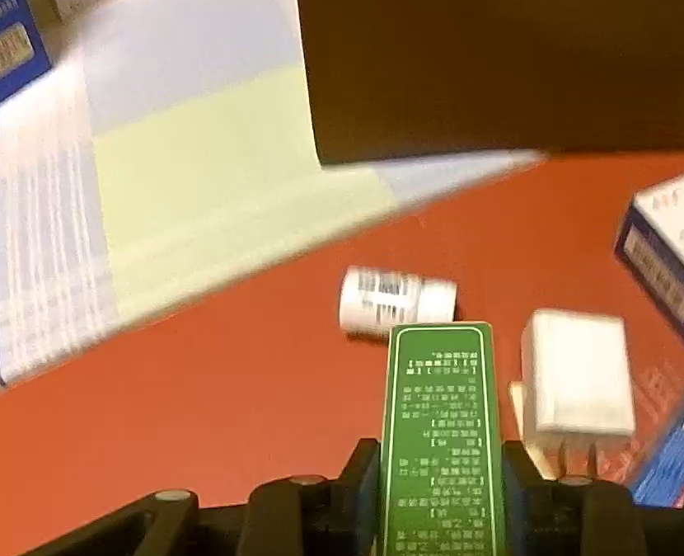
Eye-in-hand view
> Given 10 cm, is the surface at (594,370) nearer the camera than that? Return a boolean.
false
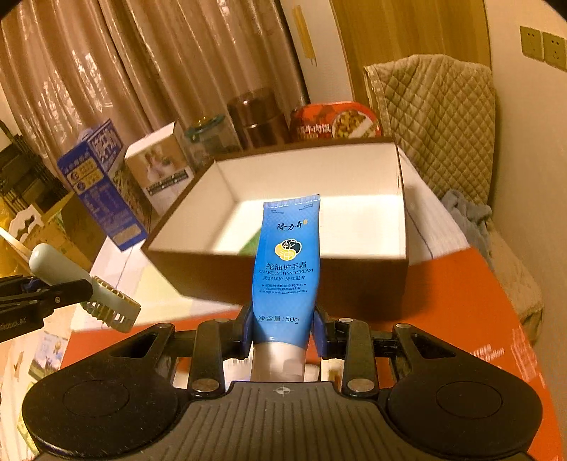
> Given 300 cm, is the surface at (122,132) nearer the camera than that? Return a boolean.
true
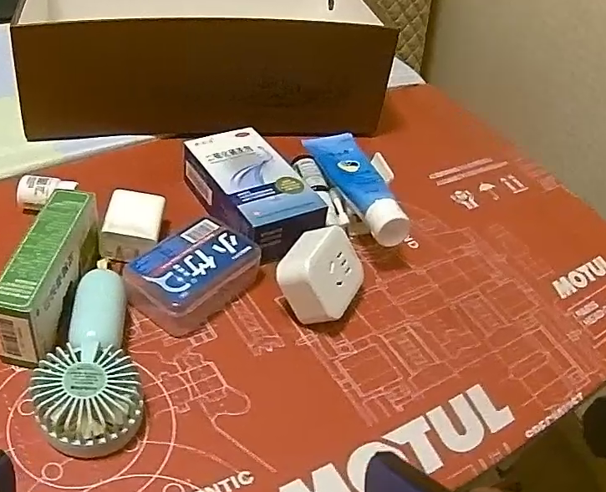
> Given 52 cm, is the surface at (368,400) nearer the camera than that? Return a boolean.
true
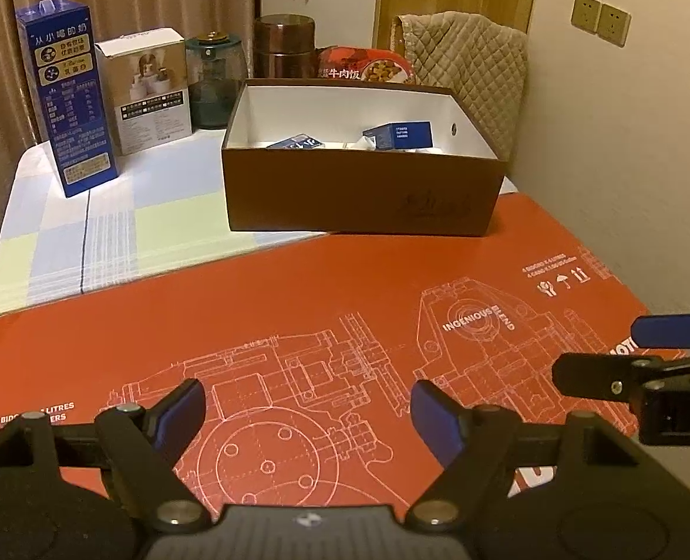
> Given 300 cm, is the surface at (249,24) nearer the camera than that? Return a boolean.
true
